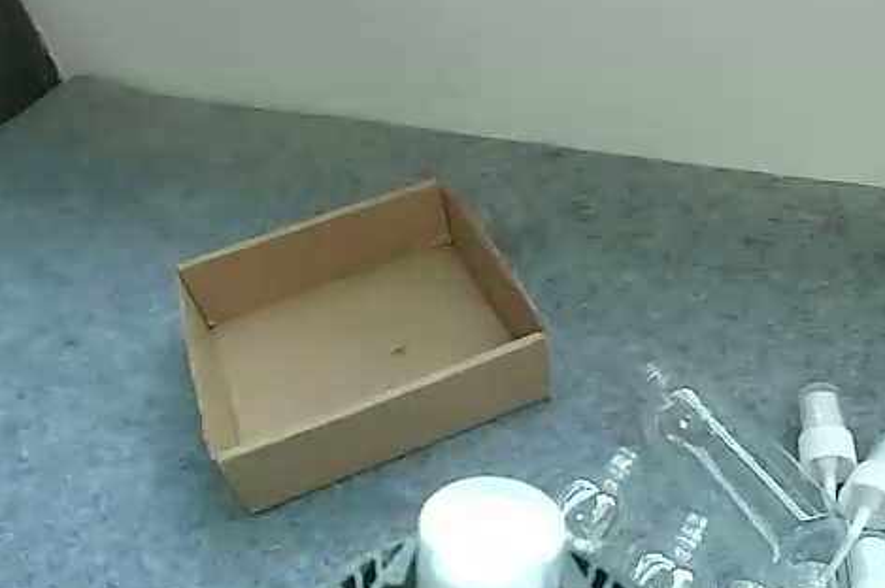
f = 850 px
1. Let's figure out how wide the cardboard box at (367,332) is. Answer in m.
Around 0.156m.
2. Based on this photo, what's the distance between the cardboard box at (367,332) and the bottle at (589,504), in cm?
Around 16.3cm.
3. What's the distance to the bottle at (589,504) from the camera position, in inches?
Around 14.3in.
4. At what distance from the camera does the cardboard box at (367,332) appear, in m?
Around 0.449m.
